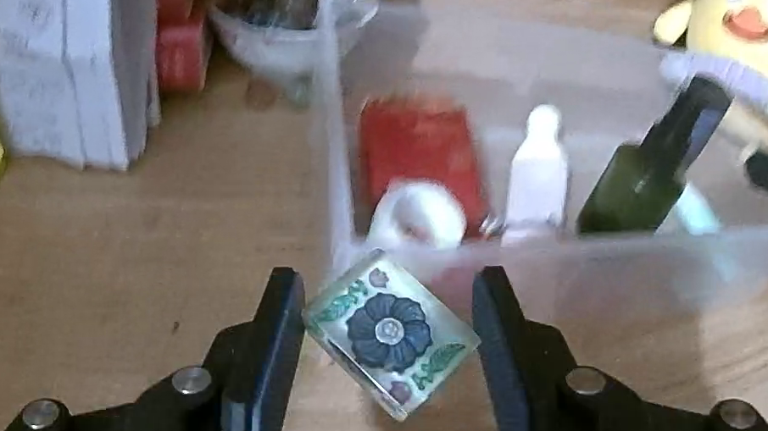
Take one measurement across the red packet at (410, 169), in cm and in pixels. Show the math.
True size ≈ 5.9 cm
Edge pixels: (363, 174), (478, 162)
Size in the image = √((478 - 363)² + (174 - 162)²) = 116 px
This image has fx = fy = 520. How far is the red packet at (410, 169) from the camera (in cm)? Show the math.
Distance = focal length × true size / size in the image = 520 × 5.9 / 116 = 26.4 cm
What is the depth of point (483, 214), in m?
0.253
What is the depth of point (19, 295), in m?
0.183
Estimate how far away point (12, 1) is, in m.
0.179
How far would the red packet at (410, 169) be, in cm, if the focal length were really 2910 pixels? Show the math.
Distance = focal length × true size / size in the image = 2910 × 5.9 / 116 = 148.0 cm
